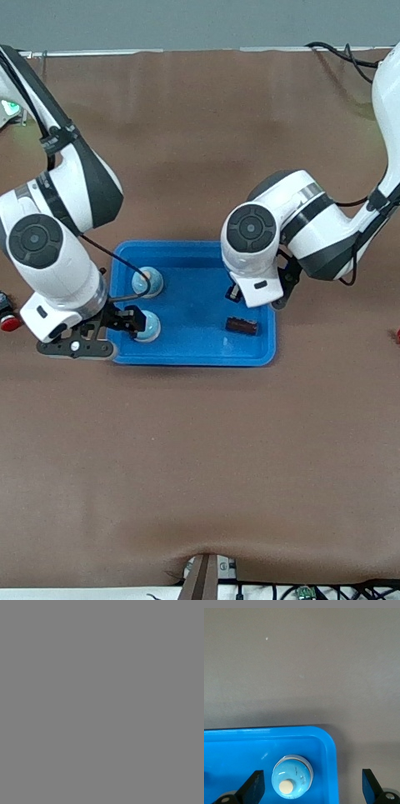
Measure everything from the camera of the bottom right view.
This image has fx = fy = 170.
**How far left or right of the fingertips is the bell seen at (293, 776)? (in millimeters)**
left 32

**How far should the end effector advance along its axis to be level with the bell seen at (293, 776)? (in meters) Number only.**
0.07

